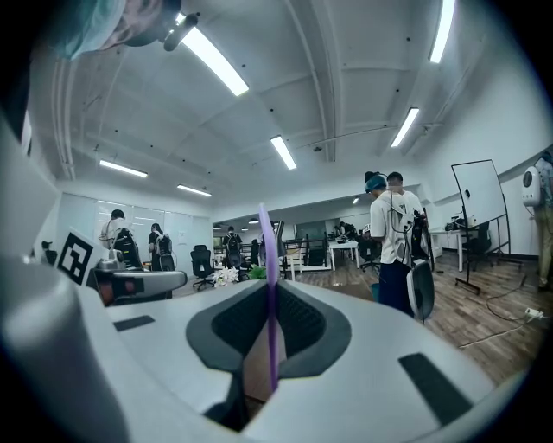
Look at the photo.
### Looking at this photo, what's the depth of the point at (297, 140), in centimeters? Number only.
311.5

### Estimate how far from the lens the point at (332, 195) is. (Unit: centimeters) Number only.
375.4

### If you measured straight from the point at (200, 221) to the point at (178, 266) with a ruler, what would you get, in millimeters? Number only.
1937

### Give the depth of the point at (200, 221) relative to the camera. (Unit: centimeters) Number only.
489.2

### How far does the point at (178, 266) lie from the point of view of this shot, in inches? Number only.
147.7

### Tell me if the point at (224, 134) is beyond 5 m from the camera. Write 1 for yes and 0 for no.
0

